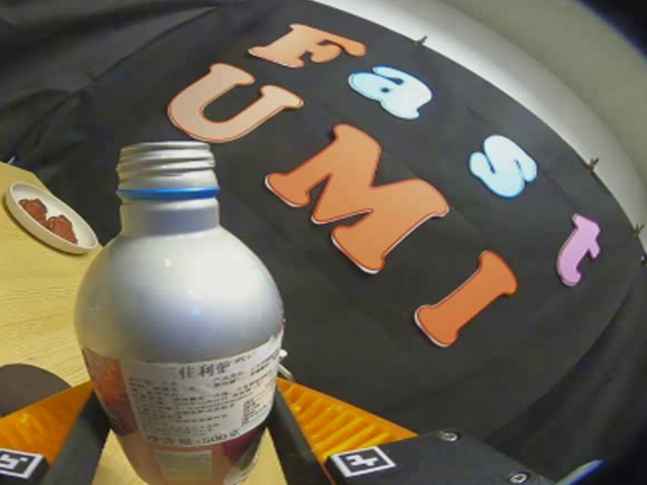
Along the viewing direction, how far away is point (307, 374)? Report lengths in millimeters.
About 822 mm from the camera.
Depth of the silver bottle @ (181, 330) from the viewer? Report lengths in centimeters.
Depth: 8.3 cm.
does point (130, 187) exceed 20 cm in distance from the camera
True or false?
false
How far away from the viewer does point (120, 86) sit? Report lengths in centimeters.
85.2 cm, roughly.
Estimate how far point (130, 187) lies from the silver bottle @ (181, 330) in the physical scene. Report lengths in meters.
Around 0.046 m, point to point.
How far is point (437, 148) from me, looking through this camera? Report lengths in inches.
The camera is 36.3 in from point (437, 148).
